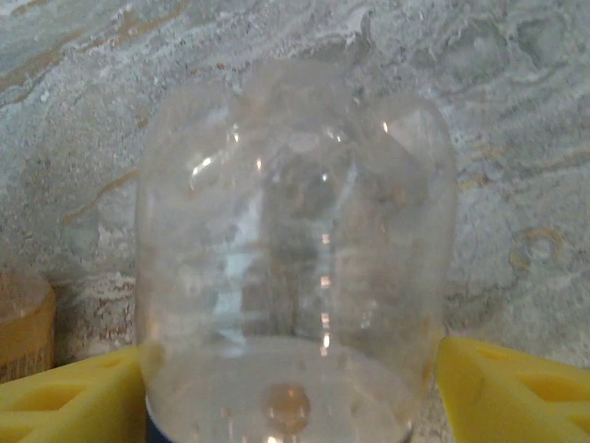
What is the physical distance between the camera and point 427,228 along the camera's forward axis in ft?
0.34

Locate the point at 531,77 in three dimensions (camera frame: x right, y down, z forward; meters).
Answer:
(0.065, -0.040, 0.098)

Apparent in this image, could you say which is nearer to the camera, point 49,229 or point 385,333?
point 385,333

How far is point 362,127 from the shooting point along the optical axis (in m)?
0.11

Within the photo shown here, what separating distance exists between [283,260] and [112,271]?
0.06 metres

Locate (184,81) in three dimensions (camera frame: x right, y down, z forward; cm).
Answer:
(-3.7, -4.7, 11.9)

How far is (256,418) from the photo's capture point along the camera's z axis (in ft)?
0.20

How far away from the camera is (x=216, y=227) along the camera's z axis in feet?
0.37

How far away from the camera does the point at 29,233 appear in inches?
5.24

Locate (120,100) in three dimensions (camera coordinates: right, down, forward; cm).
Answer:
(-6.1, -4.2, 12.4)

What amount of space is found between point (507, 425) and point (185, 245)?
3.64 inches

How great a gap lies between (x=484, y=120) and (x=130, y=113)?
0.11 meters

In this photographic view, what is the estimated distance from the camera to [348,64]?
4.25 inches

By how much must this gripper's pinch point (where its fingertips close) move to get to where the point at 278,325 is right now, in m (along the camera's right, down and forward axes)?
(-0.006, -0.006, 0.010)

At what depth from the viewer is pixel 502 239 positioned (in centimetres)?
10.1

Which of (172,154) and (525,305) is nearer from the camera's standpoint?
(525,305)

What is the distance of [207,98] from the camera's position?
117 millimetres

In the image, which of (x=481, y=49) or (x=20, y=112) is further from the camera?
(x=20, y=112)

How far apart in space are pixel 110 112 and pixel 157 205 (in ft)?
0.12

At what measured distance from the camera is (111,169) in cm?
12.5

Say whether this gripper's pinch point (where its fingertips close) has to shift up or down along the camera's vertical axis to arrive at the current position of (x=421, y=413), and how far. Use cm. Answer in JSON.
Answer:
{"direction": "down", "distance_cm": 2.1}

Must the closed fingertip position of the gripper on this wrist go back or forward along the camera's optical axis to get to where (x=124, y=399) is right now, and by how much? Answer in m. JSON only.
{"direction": "back", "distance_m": 0.019}

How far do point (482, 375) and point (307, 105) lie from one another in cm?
8.4

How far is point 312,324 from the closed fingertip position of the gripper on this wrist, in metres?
0.01

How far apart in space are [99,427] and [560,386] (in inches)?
3.48
